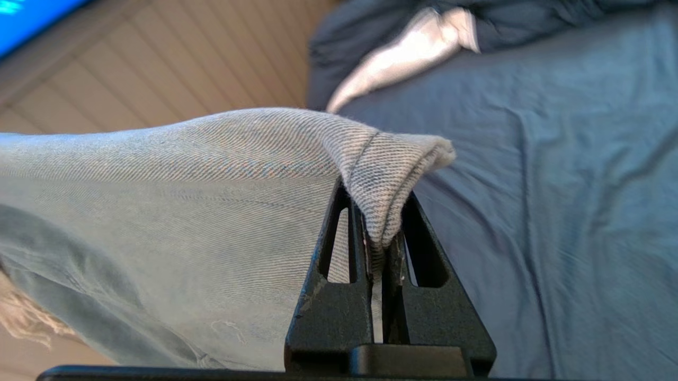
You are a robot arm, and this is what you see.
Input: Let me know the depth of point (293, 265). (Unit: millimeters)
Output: Close to 182 millimeters.
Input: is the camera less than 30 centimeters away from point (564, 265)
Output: No
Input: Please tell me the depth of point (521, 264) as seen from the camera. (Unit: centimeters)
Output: Somewhere near 58 centimeters.
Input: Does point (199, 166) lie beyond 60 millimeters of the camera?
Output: Yes
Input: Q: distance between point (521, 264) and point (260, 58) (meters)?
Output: About 1.60 meters apart.
